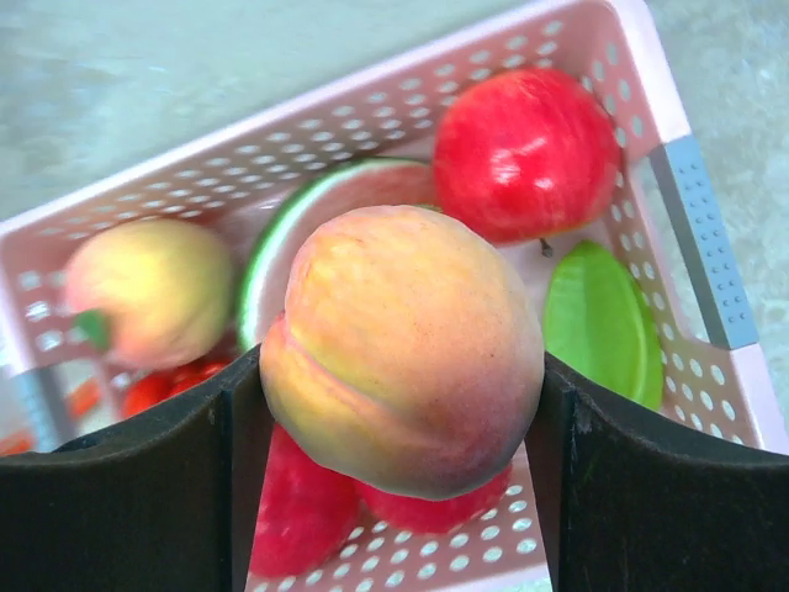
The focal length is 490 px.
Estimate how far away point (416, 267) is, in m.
0.103
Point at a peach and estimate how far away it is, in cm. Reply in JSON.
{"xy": [401, 345], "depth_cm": 9.8}
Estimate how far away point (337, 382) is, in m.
0.101
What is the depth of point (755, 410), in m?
0.175
